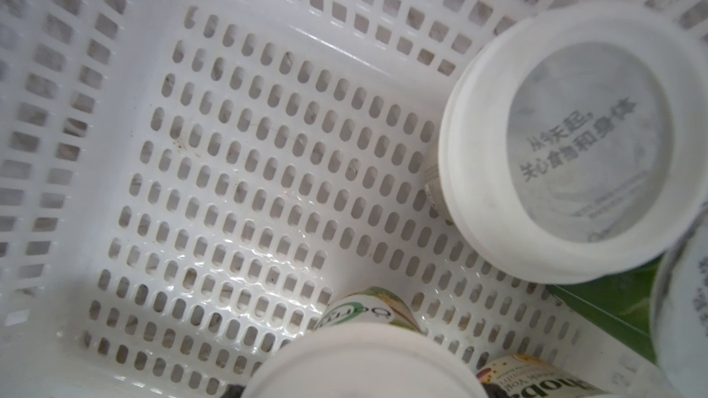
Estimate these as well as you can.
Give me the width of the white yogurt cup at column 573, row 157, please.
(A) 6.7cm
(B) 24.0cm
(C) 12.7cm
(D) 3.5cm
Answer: A
